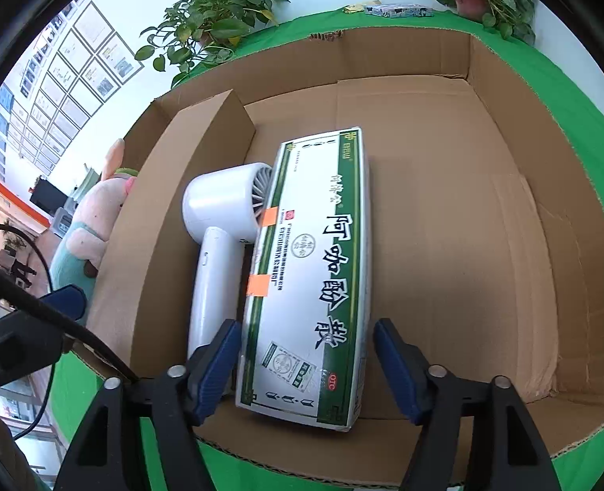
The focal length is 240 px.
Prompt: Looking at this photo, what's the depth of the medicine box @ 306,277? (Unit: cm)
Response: Its depth is about 11.9 cm.

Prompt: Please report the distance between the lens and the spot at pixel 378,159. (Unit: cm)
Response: About 18.4 cm.

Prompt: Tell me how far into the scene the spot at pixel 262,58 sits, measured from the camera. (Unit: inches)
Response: It's about 9.0 in away.

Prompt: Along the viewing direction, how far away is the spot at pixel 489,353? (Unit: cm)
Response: Somewhere near 10.3 cm.

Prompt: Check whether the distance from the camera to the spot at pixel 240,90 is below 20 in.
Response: Yes

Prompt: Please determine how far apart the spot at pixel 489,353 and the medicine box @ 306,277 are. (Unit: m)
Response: Close to 0.122 m.

